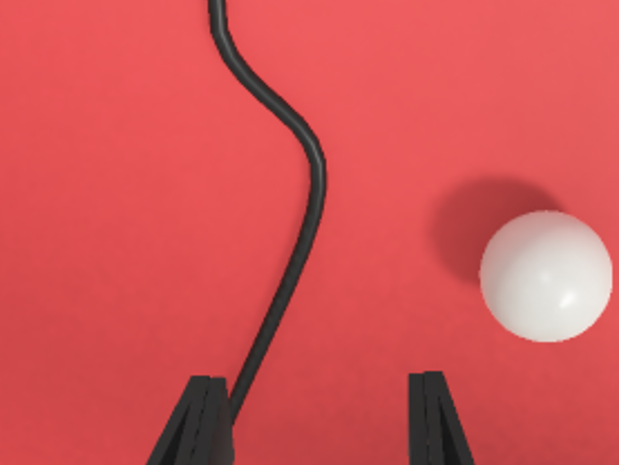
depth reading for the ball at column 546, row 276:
296 mm
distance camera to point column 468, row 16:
302 mm
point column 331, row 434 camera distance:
368 mm
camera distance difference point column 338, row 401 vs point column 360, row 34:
57 mm
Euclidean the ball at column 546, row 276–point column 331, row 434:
110 mm
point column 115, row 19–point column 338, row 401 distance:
148 mm
